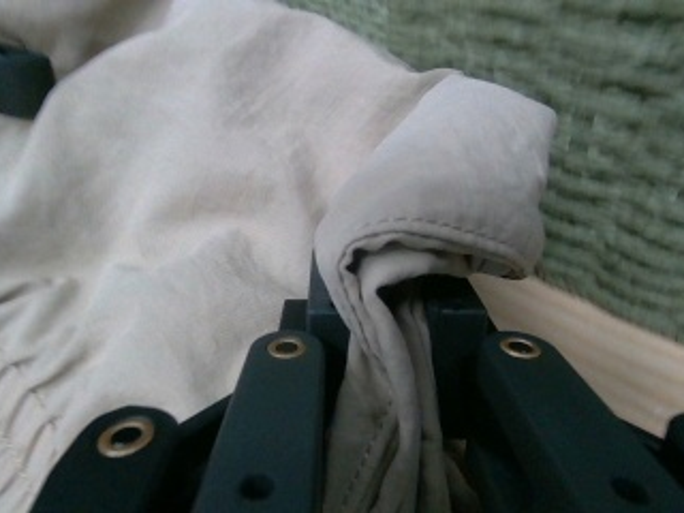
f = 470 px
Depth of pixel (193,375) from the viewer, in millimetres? 102
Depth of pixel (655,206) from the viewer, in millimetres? 125
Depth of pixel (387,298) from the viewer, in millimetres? 79
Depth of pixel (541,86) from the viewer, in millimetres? 121
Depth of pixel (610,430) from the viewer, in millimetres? 54
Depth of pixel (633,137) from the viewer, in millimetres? 116
